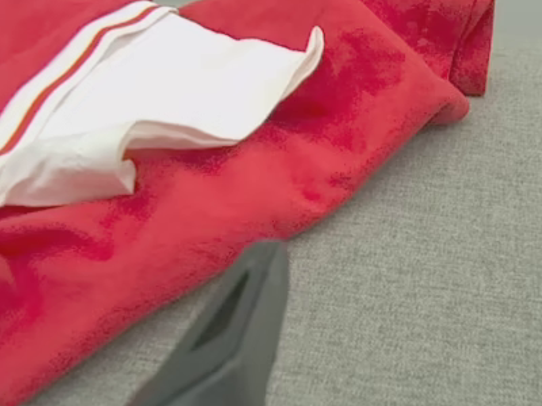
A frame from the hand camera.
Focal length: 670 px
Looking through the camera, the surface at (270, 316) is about 3.8 inches away.
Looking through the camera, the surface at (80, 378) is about 7.6 inches away.
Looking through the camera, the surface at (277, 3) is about 11.3 inches away.
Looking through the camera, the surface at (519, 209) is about 9.0 inches away.
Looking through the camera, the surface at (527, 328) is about 7.4 inches away.
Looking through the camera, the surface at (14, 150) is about 9.9 inches away.
